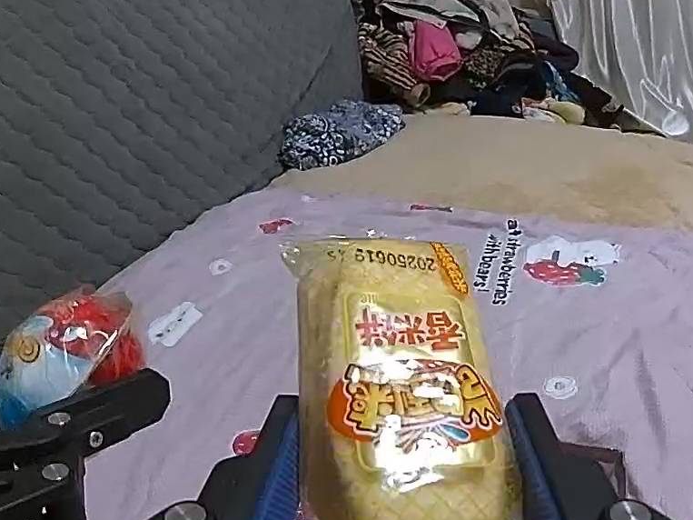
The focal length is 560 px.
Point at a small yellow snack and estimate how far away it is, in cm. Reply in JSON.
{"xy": [407, 452], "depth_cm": 9.9}
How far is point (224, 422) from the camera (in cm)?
53.5
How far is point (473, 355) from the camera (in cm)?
11.6
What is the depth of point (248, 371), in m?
0.604
